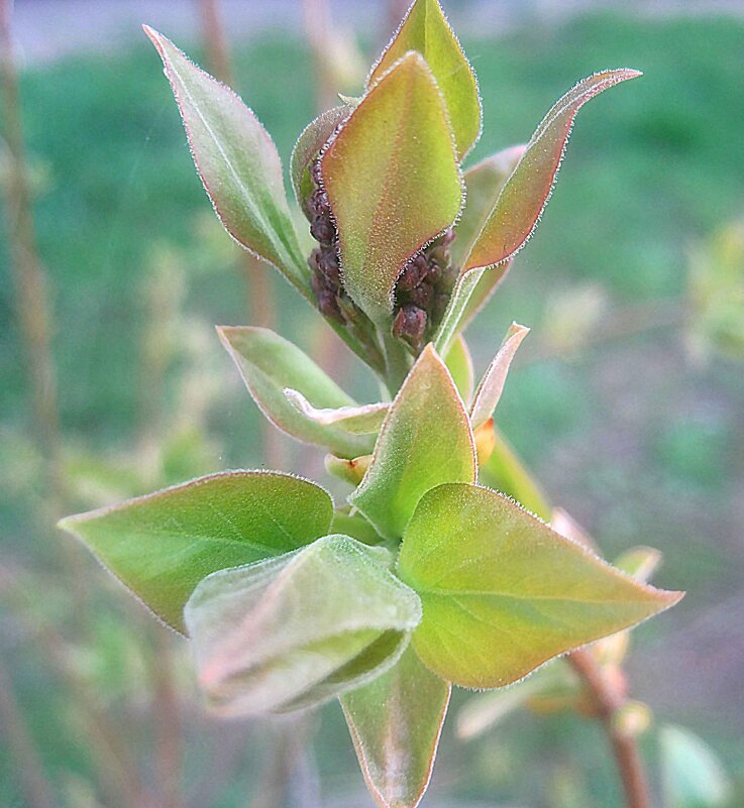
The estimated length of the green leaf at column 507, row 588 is 3 centimetres.
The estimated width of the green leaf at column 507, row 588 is 2 centimetres.
